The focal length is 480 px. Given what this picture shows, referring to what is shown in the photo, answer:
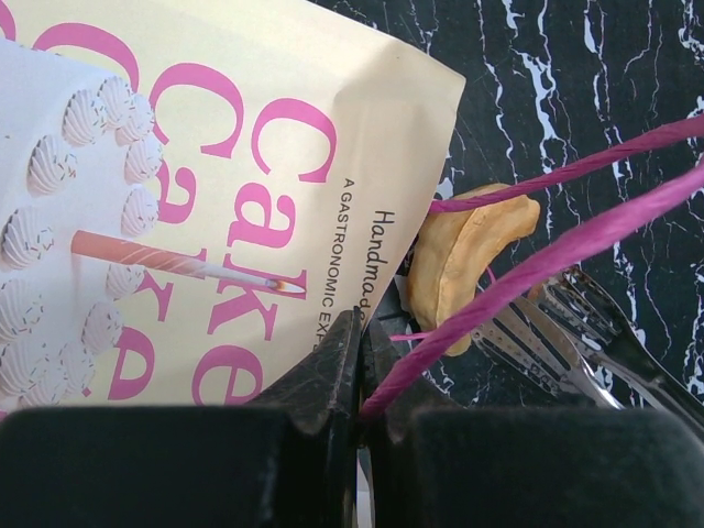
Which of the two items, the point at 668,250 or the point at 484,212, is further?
the point at 668,250

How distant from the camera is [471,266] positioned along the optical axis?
0.902 feet

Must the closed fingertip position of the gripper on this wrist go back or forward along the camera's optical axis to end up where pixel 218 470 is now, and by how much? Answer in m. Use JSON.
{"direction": "back", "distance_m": 0.112}

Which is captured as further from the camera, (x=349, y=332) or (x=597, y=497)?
(x=349, y=332)

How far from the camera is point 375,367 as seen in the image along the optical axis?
0.102 metres

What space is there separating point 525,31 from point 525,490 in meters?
0.367

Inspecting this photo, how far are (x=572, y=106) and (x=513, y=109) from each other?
53 mm

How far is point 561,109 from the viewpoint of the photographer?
1.123 ft

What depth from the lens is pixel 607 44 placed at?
1.160 feet

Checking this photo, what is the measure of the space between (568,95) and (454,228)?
162 millimetres

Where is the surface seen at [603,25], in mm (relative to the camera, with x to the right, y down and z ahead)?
(190, -180, 351)

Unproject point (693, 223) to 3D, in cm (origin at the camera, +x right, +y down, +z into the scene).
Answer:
(28.7, -3.4, 38.7)

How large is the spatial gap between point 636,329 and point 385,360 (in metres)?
0.345

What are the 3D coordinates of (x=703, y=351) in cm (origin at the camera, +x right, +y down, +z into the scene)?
(30.4, 7.5, 39.6)

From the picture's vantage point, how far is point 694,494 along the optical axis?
30 mm

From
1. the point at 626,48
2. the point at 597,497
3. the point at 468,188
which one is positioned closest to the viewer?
the point at 597,497

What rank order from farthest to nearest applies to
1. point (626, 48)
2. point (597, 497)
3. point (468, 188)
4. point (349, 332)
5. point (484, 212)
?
point (626, 48) > point (468, 188) > point (484, 212) > point (349, 332) > point (597, 497)

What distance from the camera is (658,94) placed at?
371mm

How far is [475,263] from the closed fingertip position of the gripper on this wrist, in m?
0.147

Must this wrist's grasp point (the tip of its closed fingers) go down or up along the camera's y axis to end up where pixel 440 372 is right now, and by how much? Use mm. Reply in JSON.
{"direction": "down", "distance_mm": 53}

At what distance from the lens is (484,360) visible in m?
0.328

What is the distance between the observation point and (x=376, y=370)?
0.328 feet

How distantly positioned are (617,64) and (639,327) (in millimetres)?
206

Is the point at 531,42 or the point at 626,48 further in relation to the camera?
the point at 626,48

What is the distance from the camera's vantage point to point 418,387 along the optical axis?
0.089 metres

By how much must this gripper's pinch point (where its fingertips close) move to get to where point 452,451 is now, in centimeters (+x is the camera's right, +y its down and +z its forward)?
(0.4, -0.7, -11.6)
